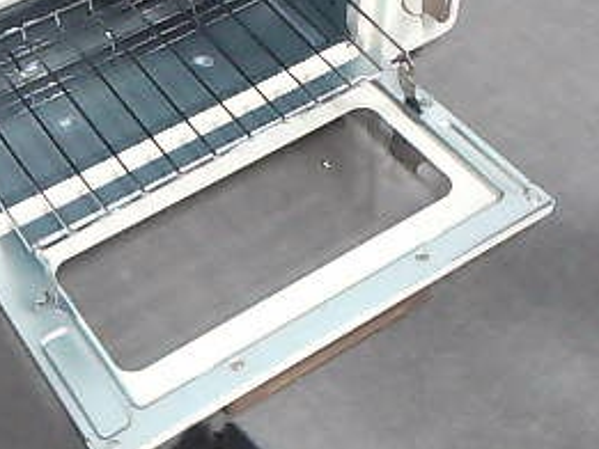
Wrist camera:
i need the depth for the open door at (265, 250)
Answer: 0.626m, roughly.
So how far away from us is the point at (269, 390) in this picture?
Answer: 0.568m or so.
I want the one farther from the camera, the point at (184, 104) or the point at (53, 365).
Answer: The point at (184, 104) is deeper.
